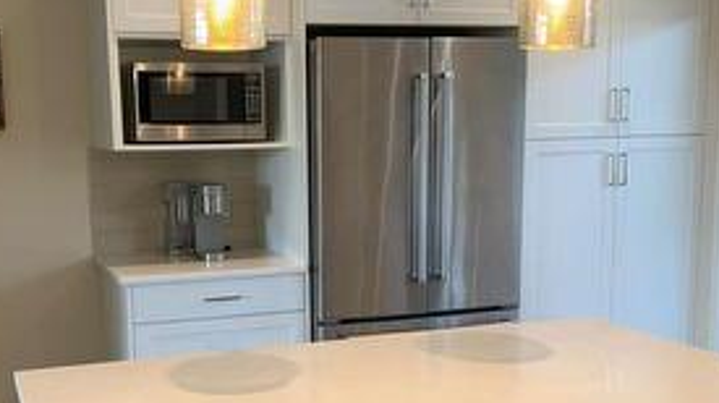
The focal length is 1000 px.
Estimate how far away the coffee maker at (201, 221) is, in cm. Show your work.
Opposite edges: (199, 182), (199, 259)
True span ≈ 31.9 cm
Span in pixels = 259 - 182 = 77 px
Depth = focal length × true span / span in pixels = 1000 × 31.9 / 77 = 414.3 cm
